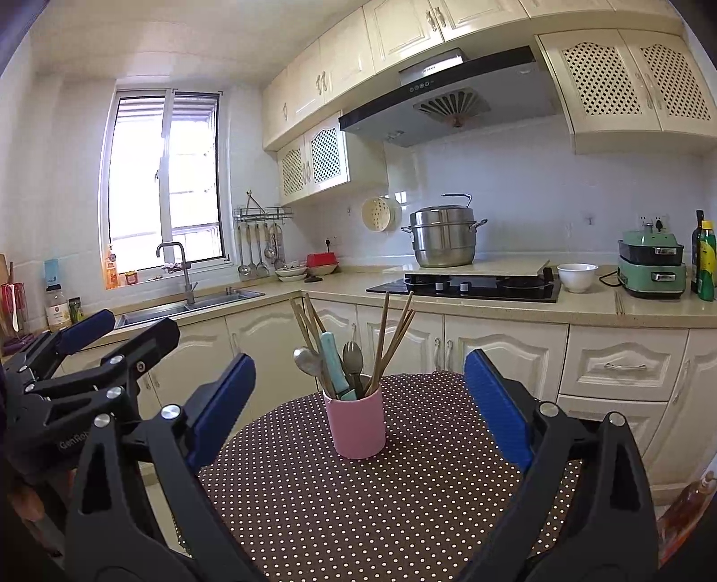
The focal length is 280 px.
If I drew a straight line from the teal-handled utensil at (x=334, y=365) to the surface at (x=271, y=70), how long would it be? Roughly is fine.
~211 centimeters

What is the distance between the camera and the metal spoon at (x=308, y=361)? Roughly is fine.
~37 centimeters

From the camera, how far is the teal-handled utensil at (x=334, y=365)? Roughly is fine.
~39 centimeters

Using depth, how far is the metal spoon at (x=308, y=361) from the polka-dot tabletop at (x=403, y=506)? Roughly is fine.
~24 centimeters

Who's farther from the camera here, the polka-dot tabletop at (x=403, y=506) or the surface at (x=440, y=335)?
the surface at (x=440, y=335)

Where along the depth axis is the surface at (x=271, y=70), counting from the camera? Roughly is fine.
~155 centimeters

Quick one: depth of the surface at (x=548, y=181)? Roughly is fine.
~97 centimeters

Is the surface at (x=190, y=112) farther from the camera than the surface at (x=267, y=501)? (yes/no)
yes

